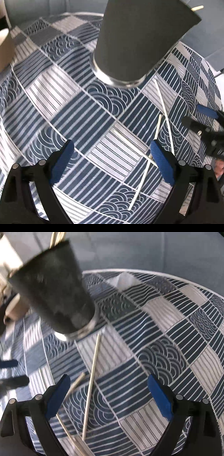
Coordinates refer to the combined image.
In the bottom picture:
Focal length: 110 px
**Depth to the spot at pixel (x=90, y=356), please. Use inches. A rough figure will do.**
Depth: 7 inches.

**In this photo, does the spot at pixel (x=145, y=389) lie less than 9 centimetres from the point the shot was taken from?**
No

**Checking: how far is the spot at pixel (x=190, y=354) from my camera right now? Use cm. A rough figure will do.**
Approximately 15 centimetres.

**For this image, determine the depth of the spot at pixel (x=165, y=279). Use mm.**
Roughly 244 millimetres.

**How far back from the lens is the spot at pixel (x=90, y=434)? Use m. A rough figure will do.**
Approximately 0.12 metres.

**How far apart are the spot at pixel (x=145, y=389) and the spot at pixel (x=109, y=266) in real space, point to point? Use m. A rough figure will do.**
It's about 0.36 metres.

